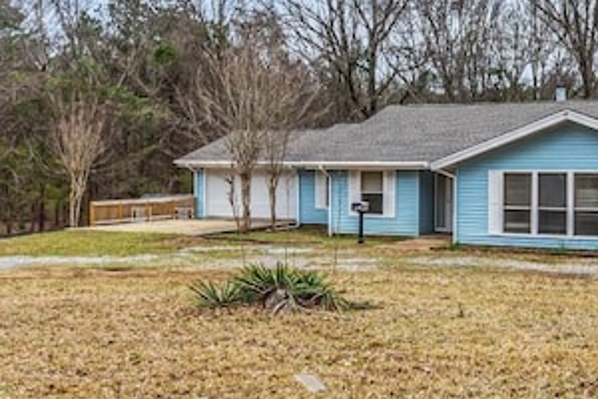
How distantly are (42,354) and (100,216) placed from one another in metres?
17.1

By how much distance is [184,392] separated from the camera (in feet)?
18.2

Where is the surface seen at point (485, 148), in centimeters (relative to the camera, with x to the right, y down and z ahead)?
(403, -110, 1636)

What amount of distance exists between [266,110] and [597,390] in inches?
589

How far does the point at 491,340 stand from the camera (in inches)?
270

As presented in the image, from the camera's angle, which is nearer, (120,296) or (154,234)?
(120,296)

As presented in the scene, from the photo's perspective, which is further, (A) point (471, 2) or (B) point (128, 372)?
(A) point (471, 2)

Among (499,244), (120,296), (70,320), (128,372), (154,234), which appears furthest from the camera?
(154,234)

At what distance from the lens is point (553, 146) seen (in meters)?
15.9

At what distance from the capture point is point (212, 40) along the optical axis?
29.8 metres

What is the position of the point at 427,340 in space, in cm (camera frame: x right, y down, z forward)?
(117, 127, 693)

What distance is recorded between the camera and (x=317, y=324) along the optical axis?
7676 millimetres

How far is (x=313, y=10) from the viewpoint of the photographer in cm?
2939

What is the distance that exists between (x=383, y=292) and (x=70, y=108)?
731 inches

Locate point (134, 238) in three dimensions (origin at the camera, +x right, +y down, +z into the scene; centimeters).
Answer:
(-383, 91, 1905)

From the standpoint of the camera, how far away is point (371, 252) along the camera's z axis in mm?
15762

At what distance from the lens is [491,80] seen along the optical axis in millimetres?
28258

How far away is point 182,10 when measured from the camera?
3056 cm

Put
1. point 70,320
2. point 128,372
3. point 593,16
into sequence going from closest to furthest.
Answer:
point 128,372 < point 70,320 < point 593,16

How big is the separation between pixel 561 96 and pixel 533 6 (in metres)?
7.28

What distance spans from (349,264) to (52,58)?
1897 centimetres

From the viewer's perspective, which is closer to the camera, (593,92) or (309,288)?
(309,288)

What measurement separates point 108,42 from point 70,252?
48.3 ft
